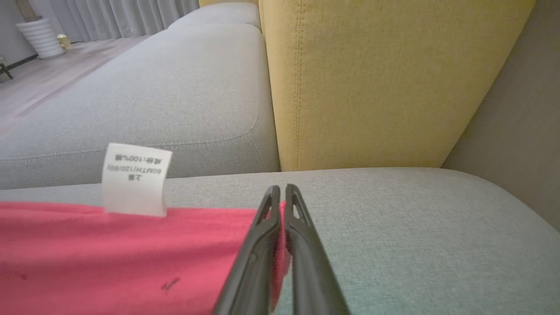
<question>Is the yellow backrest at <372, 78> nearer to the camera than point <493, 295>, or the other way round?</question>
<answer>point <493, 295></answer>
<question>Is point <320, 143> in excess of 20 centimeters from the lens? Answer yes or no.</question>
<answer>yes</answer>
